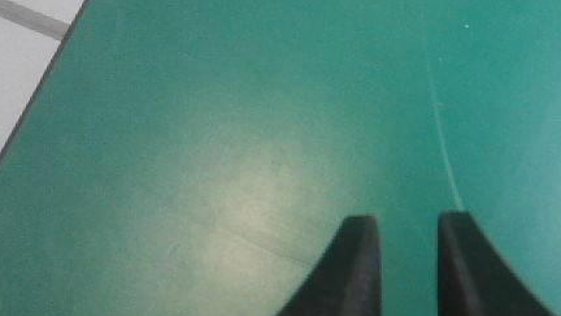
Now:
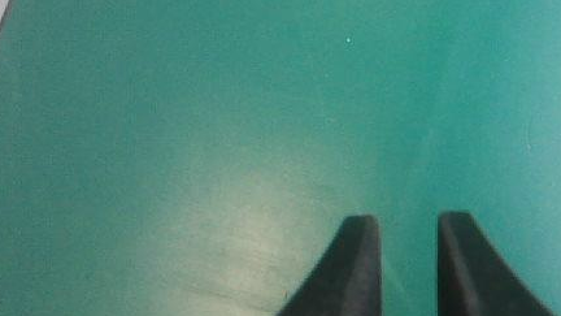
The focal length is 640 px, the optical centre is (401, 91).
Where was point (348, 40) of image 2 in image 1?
[466, 31]
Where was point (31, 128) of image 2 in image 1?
[130, 73]
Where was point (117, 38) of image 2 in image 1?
out of view
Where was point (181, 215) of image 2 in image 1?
[274, 183]
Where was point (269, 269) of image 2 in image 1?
hidden
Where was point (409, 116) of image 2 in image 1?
[522, 118]
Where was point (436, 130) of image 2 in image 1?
[549, 136]
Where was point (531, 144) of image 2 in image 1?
out of view
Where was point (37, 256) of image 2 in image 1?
[122, 203]
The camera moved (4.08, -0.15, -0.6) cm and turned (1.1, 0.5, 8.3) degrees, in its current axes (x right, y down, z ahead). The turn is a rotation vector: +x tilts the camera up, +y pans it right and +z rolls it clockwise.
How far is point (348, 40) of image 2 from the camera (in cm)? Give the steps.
In image 1: (466, 31)
Lens distortion: small
With the camera's turn undone = (466, 31) rotated by (-1.1, -0.5, -8.3) degrees = (452, 35)
Disparity in x = 452 − 348 = 104 px
Pixels from centre = 452 − 401 = 51 px
Depth = (focal length × move right − pixels from centre × move ahead) / disparity = (640 × 4.08 − 51 × (-0.6)) / 104 = (2611.2 − (-30.6)) / 104 = 2641.8 / 104 = 25.4 cm
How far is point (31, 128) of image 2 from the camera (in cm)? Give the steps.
In image 1: (130, 73)
Lens distortion: small
With the camera's turn undone = (130, 73) rotated by (-1.1, -0.5, -8.3) degrees = (124, 125)
Disparity in x = 124 − 31 = 93 px
Pixels from centre = 124 − 401 = -277 px
Depth = (focal length × move right − pixels from centre × move ahead) / disparity = (640 × 4.08 − (-277) × (-0.6)) / 93 = (2611.2 − 166.2) / 93 = 2445 / 93 = 26.3 cm
